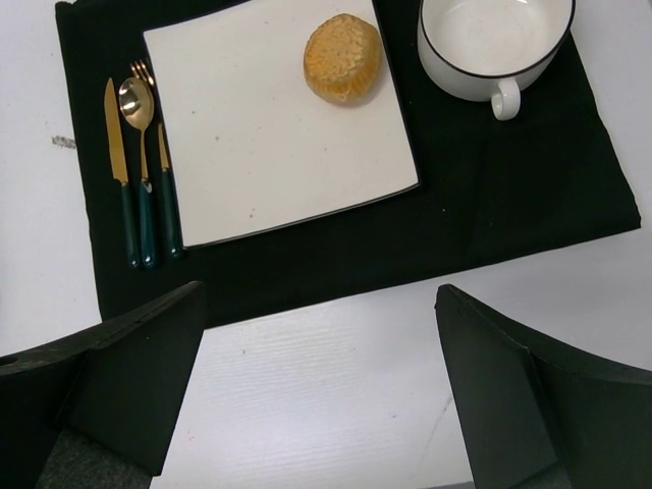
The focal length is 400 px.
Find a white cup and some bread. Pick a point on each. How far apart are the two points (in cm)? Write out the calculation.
White cup: at (485, 50), depth ≈ 32.5 cm
Bread: at (342, 55), depth ≈ 30.7 cm
Gap across the image ≈ 11.8 cm
Depth gap = 32.5 - 30.7 = 1.8 cm
Distance = √(gap across the image² + depth gap²) = √(11.8² + 1.8²) = 11.9 cm
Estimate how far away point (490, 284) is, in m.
0.32
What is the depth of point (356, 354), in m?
0.34
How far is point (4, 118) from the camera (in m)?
0.43
